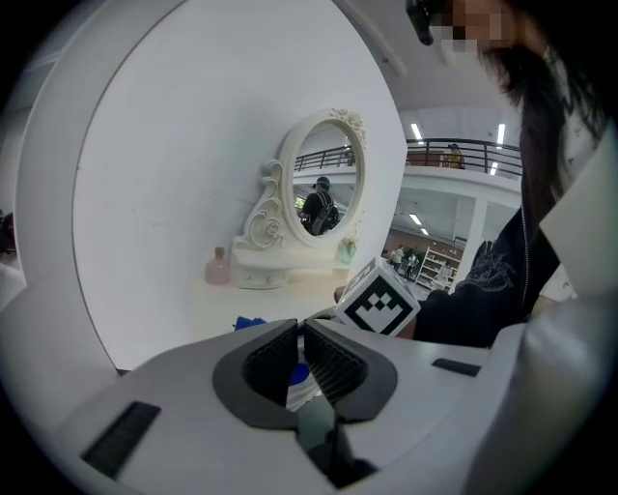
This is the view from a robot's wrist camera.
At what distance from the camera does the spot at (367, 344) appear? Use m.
0.065
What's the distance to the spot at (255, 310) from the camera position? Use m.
0.343
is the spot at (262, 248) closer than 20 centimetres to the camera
no
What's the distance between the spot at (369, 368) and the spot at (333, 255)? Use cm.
76.4
